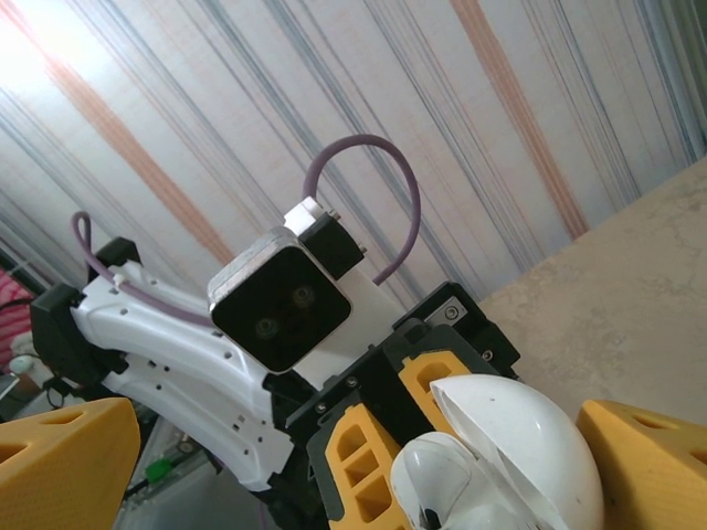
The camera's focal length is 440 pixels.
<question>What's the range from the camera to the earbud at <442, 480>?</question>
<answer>I'd say 9.4 cm.</answer>
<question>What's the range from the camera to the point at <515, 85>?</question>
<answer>I'd say 67.4 cm.</answer>
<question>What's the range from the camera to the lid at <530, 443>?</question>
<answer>I'd say 8.1 cm.</answer>
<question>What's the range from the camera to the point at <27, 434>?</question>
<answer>I'd say 7.4 cm.</answer>
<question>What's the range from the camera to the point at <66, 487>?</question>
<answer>I'd say 7.3 cm.</answer>
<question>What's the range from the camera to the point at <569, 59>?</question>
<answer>I'd say 66.5 cm.</answer>
